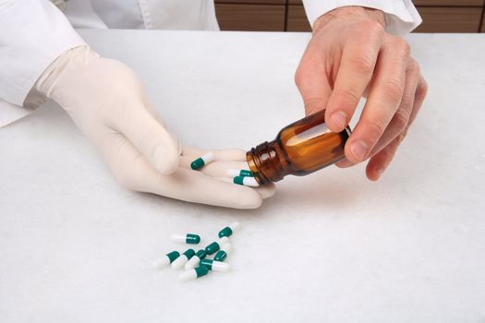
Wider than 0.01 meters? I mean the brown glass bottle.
Yes.
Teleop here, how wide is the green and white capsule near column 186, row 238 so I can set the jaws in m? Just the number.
0.006
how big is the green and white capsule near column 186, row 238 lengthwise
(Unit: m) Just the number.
0.020
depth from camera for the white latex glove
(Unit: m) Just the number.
0.600
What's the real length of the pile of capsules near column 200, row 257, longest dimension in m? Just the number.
0.060
